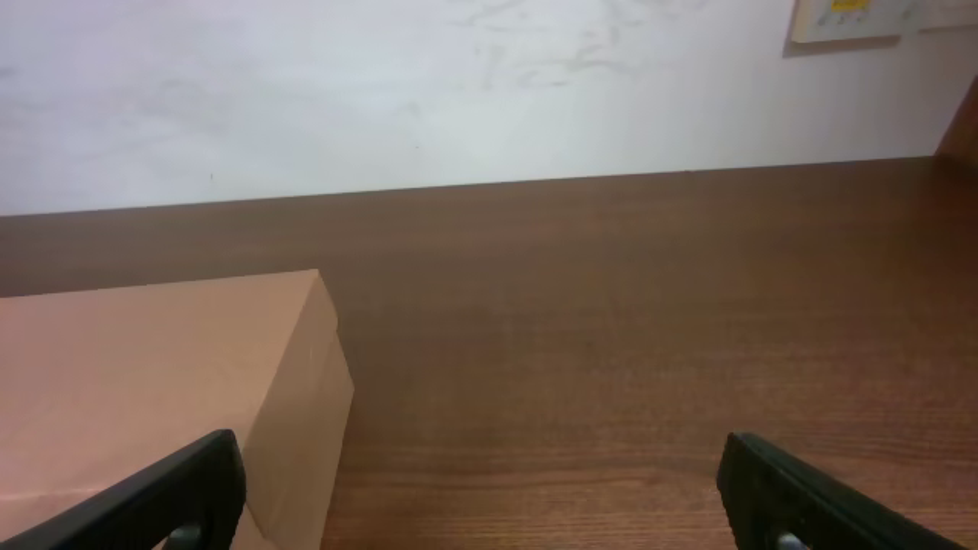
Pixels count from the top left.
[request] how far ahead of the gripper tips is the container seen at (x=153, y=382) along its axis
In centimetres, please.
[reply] around 10.2 centimetres
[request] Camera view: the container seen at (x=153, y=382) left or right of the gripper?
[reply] left
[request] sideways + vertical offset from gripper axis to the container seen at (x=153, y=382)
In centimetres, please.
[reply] left: 14.5 centimetres; down: 6.1 centimetres
